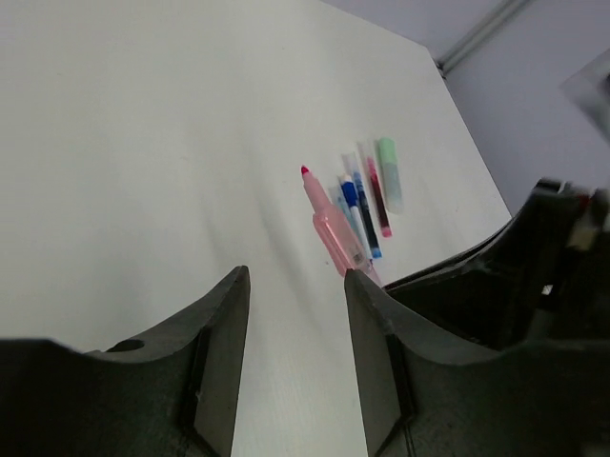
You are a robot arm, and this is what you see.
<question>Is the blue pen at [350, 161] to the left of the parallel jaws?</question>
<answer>no</answer>
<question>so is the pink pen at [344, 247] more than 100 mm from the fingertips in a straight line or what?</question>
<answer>no</answer>
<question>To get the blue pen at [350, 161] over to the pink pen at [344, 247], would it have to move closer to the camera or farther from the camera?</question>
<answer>closer</answer>
